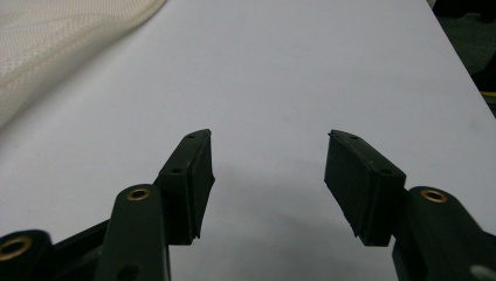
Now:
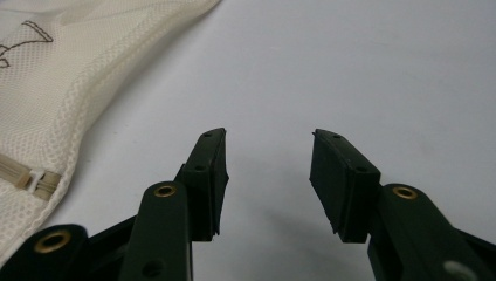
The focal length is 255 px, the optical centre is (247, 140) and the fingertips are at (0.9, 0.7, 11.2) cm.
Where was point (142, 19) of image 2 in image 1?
[57, 29]
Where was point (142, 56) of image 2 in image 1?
[56, 67]
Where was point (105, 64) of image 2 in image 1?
[5, 73]
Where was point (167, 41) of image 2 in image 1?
[90, 53]
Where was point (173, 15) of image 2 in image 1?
[94, 27]
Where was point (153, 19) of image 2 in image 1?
[70, 29]
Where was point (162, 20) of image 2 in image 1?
[80, 31]
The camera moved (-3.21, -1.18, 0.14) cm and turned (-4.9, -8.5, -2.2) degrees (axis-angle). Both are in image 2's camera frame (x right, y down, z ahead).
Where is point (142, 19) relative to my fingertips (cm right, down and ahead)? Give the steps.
Match in image 1: (57, 29)
Lens distortion: small
With the camera's turn undone = (57, 29) rotated by (4.9, 8.5, 2.2) degrees = (109, 7)
Parallax in x = 109 − 142 = -33 px
Pixels from centre = 109 − 247 = -138 px
Depth = (focal length × move right − pixels from centre × move ahead) / parallax = (255 × (-3.21) − (-138) × 0.14) / (-33) = (-818.55 − (-19.32)) / (-33) = -799.23 / (-33) = 24.2 cm
Right of the camera ≈ -10.1 cm
Down from the camera ≈ -11.6 cm
Offset = (right, down, depth) − fingertips = (-10.1, -11.6, 24.2) − (0.9, 0.7, 11.2) = (-11.0, -12.3, 13.0) cm
Would closing now pinch that exact spot? no
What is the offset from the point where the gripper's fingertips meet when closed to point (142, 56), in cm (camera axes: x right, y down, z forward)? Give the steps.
Match in image 1: (56, 67)
Lens distortion: small
With the camera's turn undone = (56, 67) rotated by (4.9, 8.5, 2.2) degrees = (108, 44)
Parallax in x = 108 − 142 = -34 px
Pixels from centre = 108 − 247 = -139 px
Depth = (focal length × move right − pixels from centre × move ahead) / parallax = (255 × (-3.21) − (-139) × 0.14) / (-34) = (-818.55 − (-19.46)) / (-34) = -799.09 / (-34) = 23.5 cm
Right of the camera = (x − centre x) × depth / focal length = (142 − 247) × 23.5 / 255 = -9.7 cm
Down from the camera = (y − centre y) × depth / focal length = (56 − 140) × 23.5 / 255 = -7.7 cm
Offset = (right, down, depth) − fingertips = (-9.7, -7.7, 23.5) − (0.9, 0.7, 11.2) = (-10.6, -8.4, 12.3) cm
Would closing now pinch that exact spot? no
